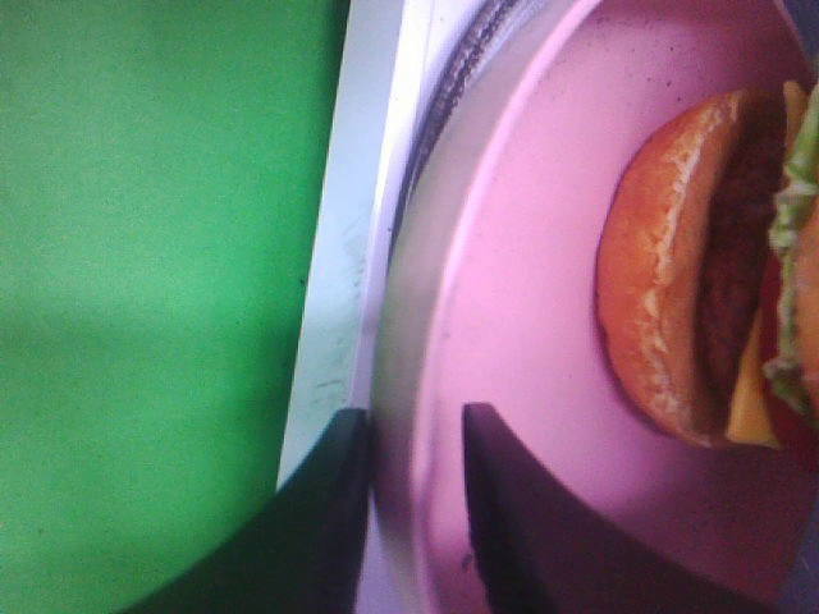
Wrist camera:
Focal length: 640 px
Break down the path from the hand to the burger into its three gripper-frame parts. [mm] I can touch the burger with my fingertips by moving 88 mm to the right, 6 mm up and 72 mm forward.
